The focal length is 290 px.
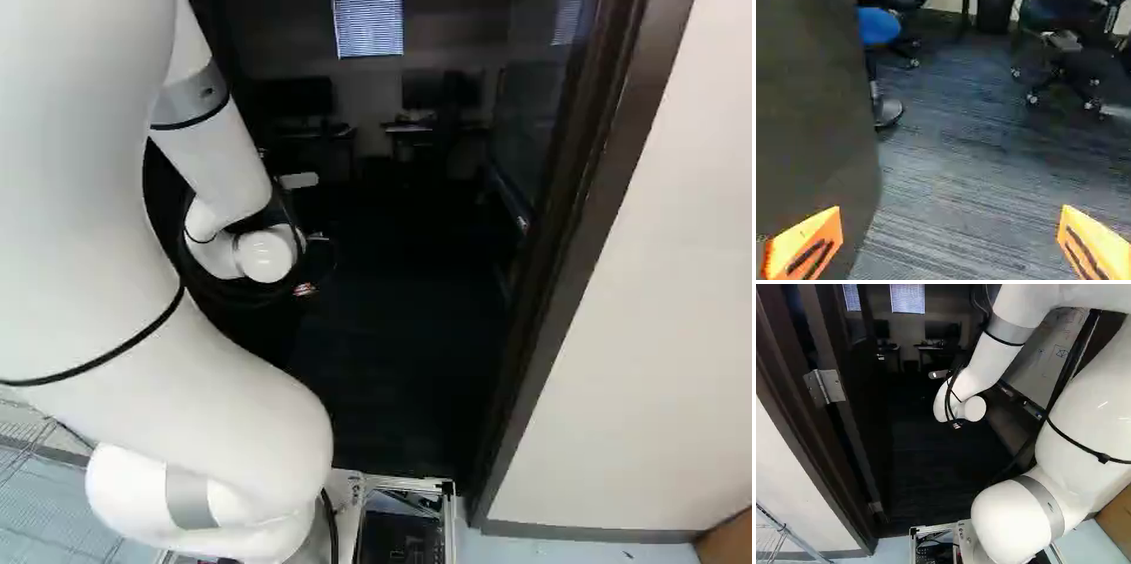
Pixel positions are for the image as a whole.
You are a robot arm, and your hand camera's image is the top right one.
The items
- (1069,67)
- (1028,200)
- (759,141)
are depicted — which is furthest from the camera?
(1069,67)

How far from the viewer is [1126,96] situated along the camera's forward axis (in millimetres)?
2050

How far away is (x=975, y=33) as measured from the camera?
2845mm

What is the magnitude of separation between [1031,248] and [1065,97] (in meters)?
1.230

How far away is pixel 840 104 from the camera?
77.8cm

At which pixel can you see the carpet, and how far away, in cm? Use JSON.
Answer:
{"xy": [968, 269], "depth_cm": 104.7}

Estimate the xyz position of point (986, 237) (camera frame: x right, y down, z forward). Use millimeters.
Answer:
(171, 389, 1147)

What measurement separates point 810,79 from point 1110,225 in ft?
4.106

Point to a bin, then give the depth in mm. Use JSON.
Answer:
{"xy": [996, 6], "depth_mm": 2709}

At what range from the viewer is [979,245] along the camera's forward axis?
1.121m

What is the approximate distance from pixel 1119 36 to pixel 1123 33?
0.111ft

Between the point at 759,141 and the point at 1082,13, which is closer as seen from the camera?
the point at 759,141

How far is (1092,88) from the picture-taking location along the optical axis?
2092 mm

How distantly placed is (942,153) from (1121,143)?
100.8 centimetres

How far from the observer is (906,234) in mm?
1145

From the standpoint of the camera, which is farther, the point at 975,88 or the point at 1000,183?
the point at 975,88

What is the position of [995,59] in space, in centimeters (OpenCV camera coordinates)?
(42.3, -66.0, 241.3)

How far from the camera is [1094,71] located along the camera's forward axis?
7.556 ft

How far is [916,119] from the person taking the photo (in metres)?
1.736
